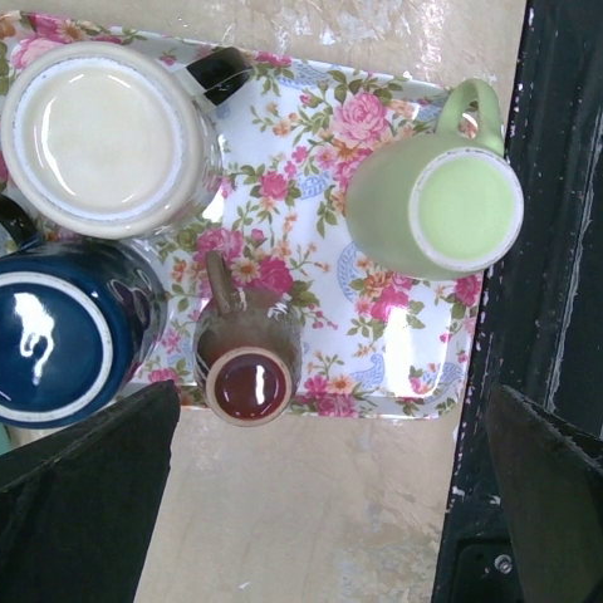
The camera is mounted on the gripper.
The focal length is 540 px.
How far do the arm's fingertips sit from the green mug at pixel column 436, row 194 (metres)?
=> 0.128
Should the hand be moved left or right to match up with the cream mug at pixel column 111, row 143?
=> left
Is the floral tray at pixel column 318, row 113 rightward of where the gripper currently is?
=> no
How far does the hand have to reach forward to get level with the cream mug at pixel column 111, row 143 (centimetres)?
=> 12.5
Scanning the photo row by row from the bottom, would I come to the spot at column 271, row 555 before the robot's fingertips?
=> yes
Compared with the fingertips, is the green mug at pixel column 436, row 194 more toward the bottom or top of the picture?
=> top
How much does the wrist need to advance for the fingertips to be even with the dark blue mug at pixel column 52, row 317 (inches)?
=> 2.9
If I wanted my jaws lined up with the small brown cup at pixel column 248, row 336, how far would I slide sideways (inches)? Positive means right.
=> -1.9
